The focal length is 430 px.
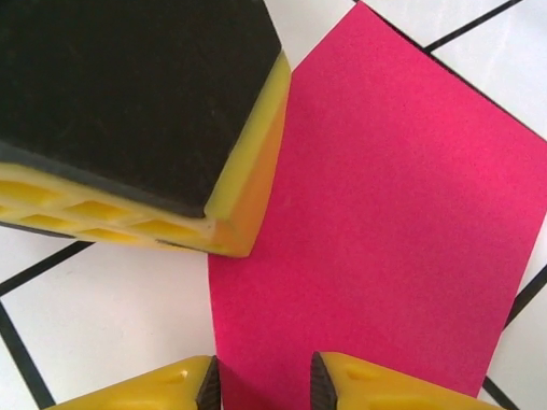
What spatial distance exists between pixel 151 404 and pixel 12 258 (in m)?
0.084

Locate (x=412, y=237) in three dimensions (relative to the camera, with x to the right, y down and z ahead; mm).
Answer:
(45, 11, 140)

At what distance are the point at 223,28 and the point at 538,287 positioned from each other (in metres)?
0.136

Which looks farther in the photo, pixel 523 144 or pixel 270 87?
pixel 523 144

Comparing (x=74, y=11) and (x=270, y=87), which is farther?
(x=270, y=87)

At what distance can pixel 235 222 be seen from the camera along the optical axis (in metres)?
0.070

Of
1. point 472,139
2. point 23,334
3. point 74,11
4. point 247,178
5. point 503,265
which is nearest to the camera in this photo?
point 74,11

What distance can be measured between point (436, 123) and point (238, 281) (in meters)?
0.100

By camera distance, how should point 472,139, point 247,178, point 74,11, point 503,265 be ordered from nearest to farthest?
1. point 74,11
2. point 247,178
3. point 503,265
4. point 472,139

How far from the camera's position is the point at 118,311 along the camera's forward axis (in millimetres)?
121

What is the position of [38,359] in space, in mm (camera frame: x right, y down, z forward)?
(-64, 42, 112)

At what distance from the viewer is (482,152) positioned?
0.536 ft

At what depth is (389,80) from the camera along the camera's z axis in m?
0.174

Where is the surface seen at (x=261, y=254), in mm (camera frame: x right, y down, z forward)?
(-4, 15, 130)

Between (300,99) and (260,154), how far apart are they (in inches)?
3.90

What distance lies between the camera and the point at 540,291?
0.468 ft

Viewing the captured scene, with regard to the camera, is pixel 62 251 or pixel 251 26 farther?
pixel 62 251

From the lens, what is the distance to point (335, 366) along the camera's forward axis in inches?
3.16

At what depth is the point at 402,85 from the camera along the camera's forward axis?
6.83 inches

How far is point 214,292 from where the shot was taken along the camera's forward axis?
0.124 m

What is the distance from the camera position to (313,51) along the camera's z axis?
17.9 centimetres

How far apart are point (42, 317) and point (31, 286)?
0.011 metres

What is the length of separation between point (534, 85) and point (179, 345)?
19.3cm
